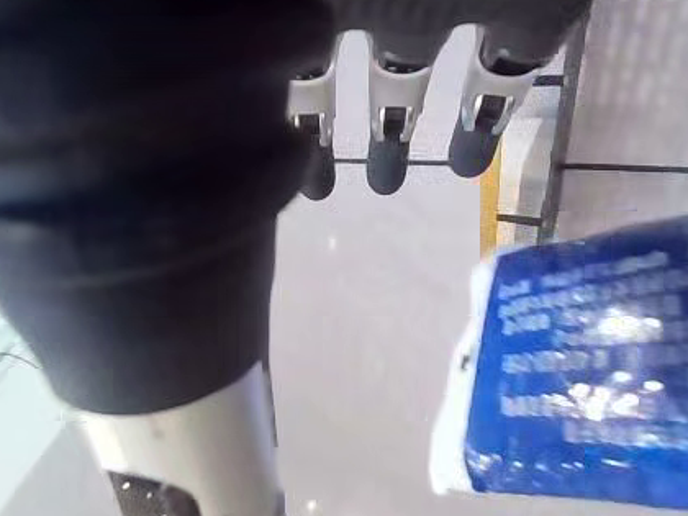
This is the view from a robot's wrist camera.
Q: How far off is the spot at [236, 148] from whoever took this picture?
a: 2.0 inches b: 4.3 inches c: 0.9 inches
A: a: 2.0 inches
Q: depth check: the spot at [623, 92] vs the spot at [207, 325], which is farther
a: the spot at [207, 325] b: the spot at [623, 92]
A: b: the spot at [623, 92]
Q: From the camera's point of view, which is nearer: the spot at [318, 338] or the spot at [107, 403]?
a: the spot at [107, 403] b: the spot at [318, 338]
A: a: the spot at [107, 403]
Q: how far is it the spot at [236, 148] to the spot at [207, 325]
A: 0.9 inches.
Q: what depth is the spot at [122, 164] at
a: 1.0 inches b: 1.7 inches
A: b: 1.7 inches
